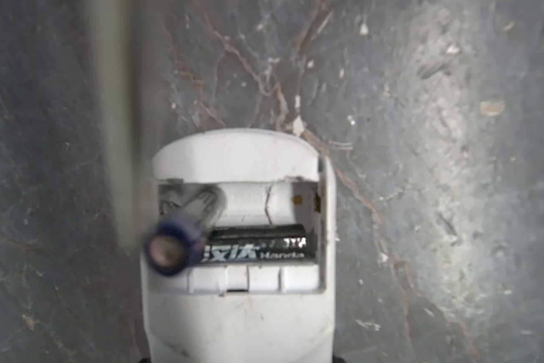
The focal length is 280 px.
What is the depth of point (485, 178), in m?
0.084
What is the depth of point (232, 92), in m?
0.091
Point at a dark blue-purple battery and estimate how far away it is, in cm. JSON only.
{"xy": [177, 241], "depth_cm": 7.7}
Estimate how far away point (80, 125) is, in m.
0.101
